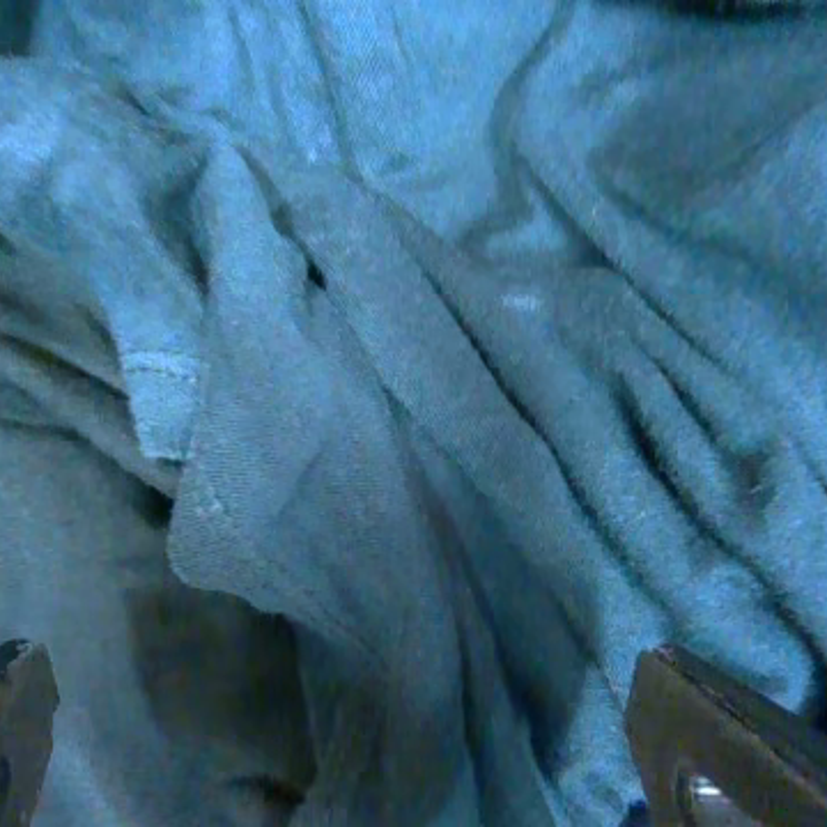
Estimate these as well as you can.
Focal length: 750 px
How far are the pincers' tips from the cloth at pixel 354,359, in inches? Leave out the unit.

1.9

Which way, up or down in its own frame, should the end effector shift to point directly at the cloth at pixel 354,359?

up

